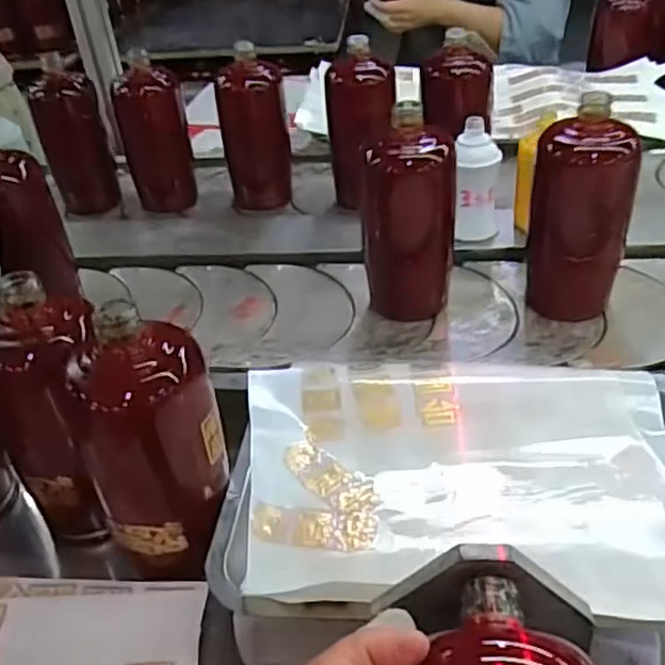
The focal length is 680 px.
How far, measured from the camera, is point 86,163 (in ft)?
2.810

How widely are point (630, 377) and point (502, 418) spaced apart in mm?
96

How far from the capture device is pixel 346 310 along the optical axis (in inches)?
25.99

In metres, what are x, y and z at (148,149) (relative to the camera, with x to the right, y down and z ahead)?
(-0.223, -0.222, 0.829)

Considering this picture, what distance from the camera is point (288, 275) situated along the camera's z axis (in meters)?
0.711

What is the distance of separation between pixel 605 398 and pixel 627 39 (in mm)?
850

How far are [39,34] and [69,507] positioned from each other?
4.693ft

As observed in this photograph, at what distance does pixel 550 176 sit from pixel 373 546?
340 millimetres

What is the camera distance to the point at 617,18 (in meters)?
1.084

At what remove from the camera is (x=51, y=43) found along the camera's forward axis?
156.4 cm

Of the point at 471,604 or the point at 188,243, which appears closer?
the point at 471,604

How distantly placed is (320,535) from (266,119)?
55.2 centimetres

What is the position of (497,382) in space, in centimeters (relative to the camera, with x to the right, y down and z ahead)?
(12.0, 3.6, 49.9)

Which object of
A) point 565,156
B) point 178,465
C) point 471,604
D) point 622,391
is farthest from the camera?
point 565,156

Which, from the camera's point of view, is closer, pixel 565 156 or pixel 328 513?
pixel 328 513

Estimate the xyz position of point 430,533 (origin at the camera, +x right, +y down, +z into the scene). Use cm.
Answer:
(5.8, 11.9, 40.5)

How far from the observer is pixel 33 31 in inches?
60.65

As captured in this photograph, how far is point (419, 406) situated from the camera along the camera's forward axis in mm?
491

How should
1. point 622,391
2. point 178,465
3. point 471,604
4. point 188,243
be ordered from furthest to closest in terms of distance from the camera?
1. point 188,243
2. point 622,391
3. point 178,465
4. point 471,604

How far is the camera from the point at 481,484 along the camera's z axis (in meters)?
0.432

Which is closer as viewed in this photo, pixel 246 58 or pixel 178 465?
pixel 178 465

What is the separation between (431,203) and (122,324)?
0.304 m

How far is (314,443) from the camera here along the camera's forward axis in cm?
46.7
